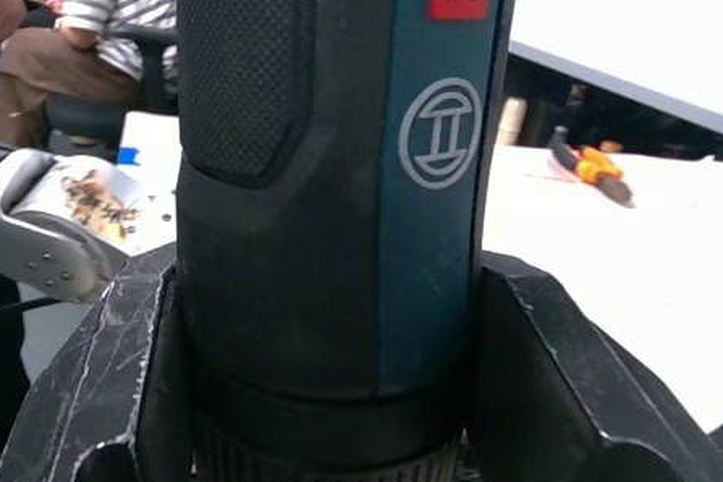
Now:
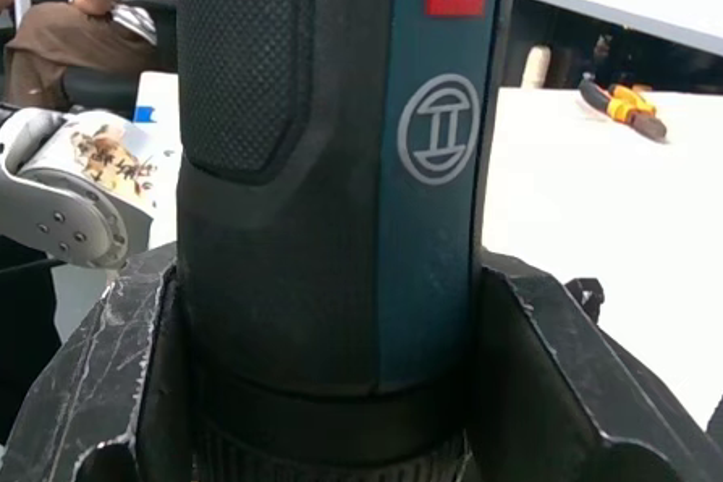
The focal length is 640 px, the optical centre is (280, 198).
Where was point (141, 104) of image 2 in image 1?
[126, 145]
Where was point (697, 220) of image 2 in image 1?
[658, 285]
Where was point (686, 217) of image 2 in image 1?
[648, 282]
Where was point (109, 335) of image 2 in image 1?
on the gripper
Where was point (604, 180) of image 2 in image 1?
[571, 241]
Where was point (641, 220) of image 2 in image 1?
[605, 284]
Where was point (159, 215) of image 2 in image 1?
hidden
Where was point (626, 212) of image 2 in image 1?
[592, 275]
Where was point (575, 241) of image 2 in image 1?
hidden
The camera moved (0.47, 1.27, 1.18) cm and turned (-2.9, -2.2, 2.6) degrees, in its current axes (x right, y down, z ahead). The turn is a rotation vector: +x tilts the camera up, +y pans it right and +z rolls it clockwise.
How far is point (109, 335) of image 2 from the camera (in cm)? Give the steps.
Match in image 1: it moves with the camera, so can't triangulate
Depth ≈ 7.1 cm
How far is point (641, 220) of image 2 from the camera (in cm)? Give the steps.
Match in image 1: (605, 284)
Lens distortion: small
Without the rotation = (605, 284) rotated by (2.9, 2.2, -2.6) degrees = (638, 237)
Shift in y = 237 − 220 = 17 px
Pixels from centre = 237 − 198 = 39 px
Depth = (focal length × move down − pixels from centre × move ahead) ÷ shift = (640 × 1.27 − 39 × 1.18) ÷ 17 = (812.8 − 46.02) ÷ 17 = 766.78 ÷ 17 = 45.1 cm
